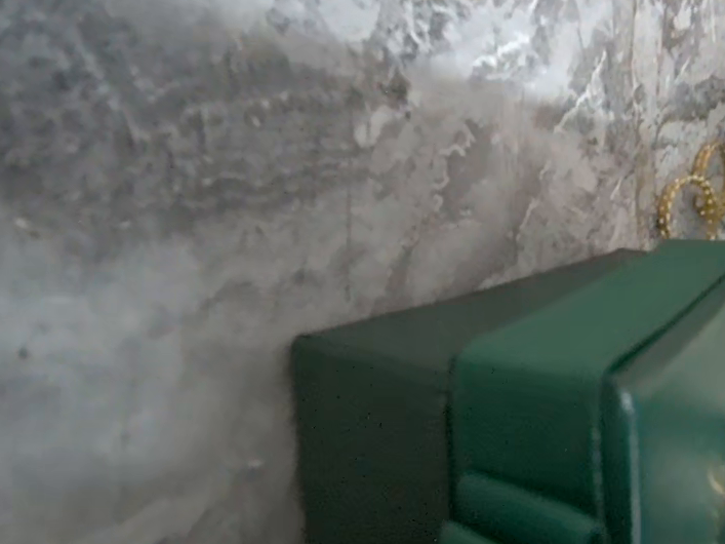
[request] Estimate how far from the lens the spot at pixel (131, 525) is. Roughly is fine.
[reply] 92 millimetres
[request] Which is farther from the spot the photo was taken from, the spot at pixel (544, 191) or the spot at pixel (212, 127)?
[reply] The spot at pixel (544, 191)
[request] Would you say the spot at pixel (481, 15) sits under 300 millimetres away from the camera? (yes/no)
[reply] Yes
[request] How far is the spot at pixel (191, 419) to the spot at pixel (438, 398)? Roughly is fine.
[reply] 32 millimetres
[request] For this image, determine the depth of the spot at pixel (438, 398). Roughly is fine.
[reply] 81 millimetres
[request] I'd like to know the distance between the spot at pixel (519, 274) and the spot at pixel (481, 15). Roughly is fine.
[reply] 44 millimetres
[request] The spot at pixel (191, 419) or the spot at pixel (519, 274): which one is nearer the camera?
[reply] The spot at pixel (191, 419)
